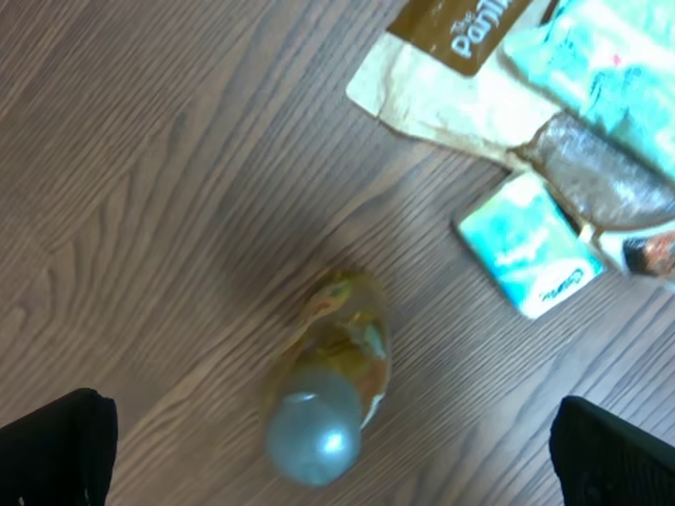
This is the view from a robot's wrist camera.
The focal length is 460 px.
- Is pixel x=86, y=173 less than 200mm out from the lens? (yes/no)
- no
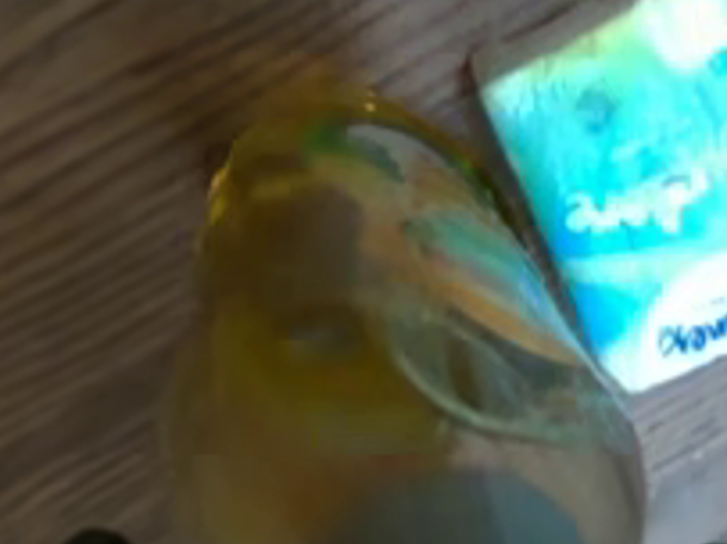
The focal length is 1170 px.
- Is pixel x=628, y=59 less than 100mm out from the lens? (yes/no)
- no
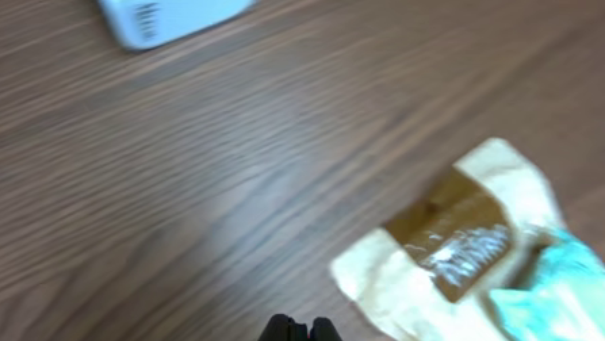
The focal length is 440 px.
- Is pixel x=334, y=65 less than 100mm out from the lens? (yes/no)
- no
